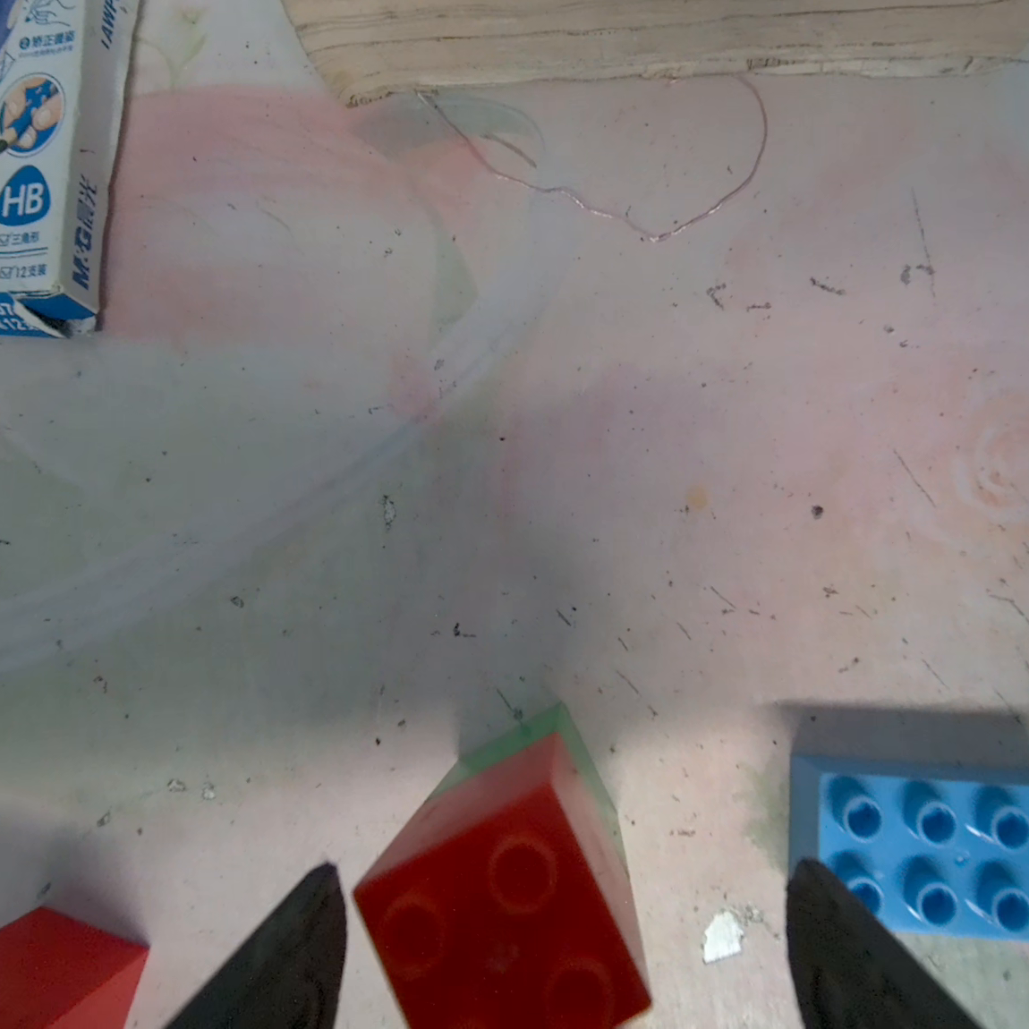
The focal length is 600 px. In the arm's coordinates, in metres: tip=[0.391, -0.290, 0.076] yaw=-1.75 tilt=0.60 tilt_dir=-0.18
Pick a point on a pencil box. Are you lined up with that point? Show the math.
Pencil box: at (26, 20)
Going straight down, the gripper lands at: (565, 871)
Gap right in the image ≈ -0.149 m
Gap up in the image ≈ 0.192 m
Image right, in the arm's axes = (cos(yaw), sin(yaw)) = (cos(-1.75), sin(-1.75)) = (-0.178, -0.984)
Image up, in the arm's axes = (-sin(yaw), cos(yaw)) = (0.984, -0.178)
Move = gap right * image right + gap up * image up = -0.149 * (-0.178, -0.984) + 0.192 * (0.984, -0.178) = (0.215, 0.112) m
New position = tip + move = (0.391, -0.290) + (0.215, 0.112) = (0.606, -0.178) m
Distance to move = sqrt(0.215^2 + 0.112^2) = 0.242 m
Lined up (within 0.02 m)? 0.242 >= 0.02, so no
